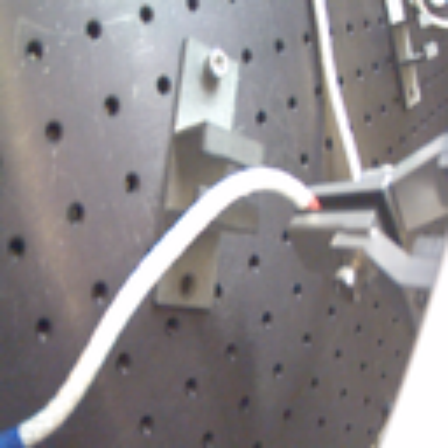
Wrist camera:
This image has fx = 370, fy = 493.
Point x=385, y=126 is 0.0 inches above the table.
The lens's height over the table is 5.3 inches.
